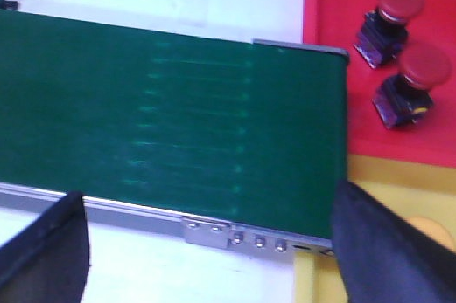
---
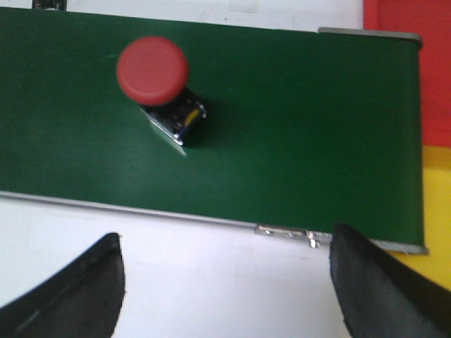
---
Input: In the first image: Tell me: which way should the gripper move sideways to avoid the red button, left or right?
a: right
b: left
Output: b
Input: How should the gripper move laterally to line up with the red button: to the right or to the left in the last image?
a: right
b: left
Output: b
